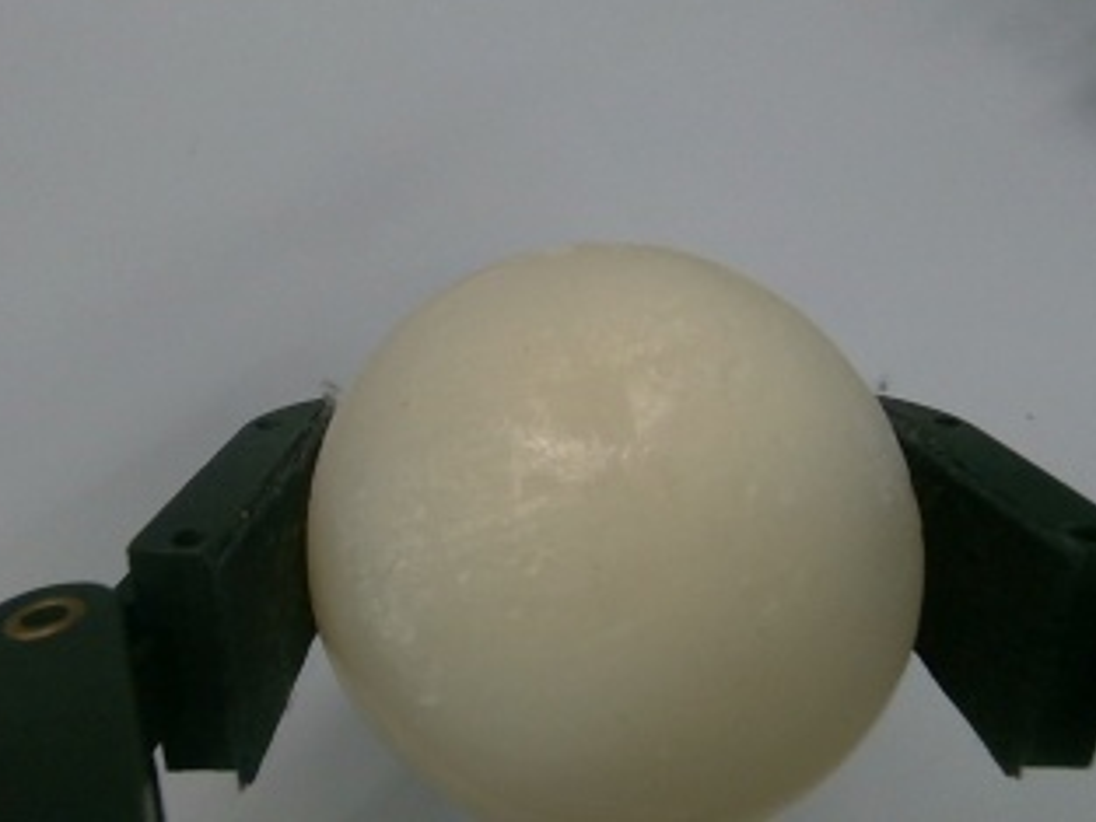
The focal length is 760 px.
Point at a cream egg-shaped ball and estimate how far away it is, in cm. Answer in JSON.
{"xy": [614, 540], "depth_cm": 6.8}
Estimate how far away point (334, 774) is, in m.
0.14
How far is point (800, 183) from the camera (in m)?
0.20
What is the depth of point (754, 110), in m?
0.21
